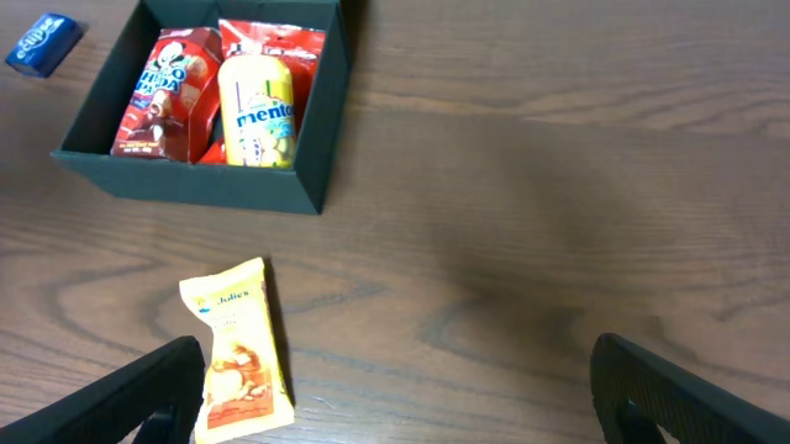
my fingertips and the yellow packet seen at (x=245, y=407): how far apart?
A) 9.4cm
B) 23.4cm
C) 14.8cm
Answer:
B) 23.4cm
